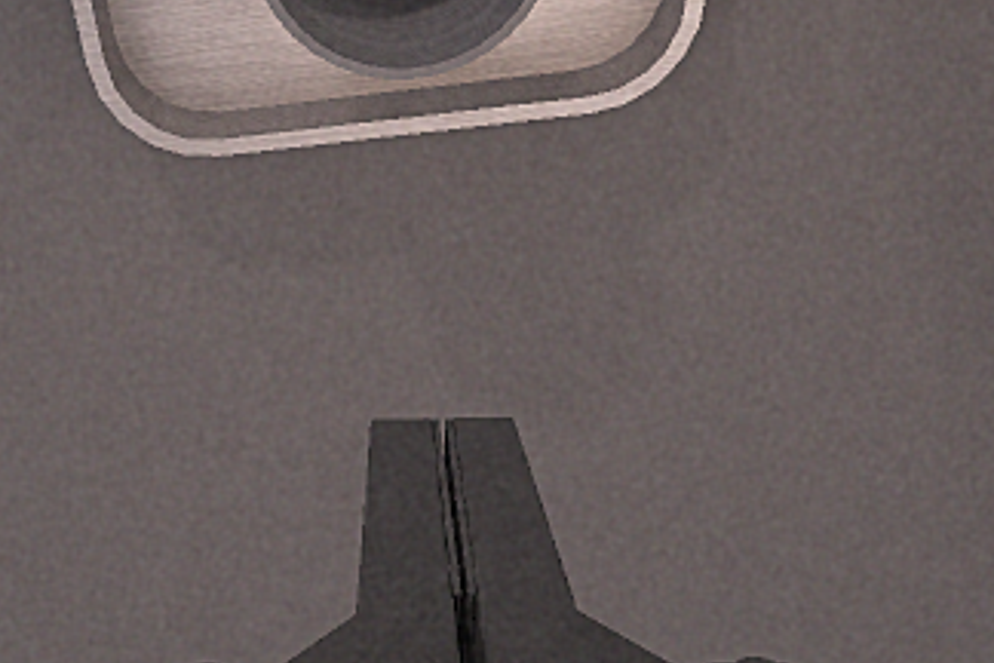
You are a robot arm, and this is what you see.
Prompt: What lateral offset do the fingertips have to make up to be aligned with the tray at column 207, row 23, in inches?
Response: 2.1 in left.

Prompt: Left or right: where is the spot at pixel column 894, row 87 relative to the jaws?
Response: Right.

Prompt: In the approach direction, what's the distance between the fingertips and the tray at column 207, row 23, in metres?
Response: About 0.278 m.

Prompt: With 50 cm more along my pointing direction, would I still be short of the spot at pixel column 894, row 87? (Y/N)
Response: N.

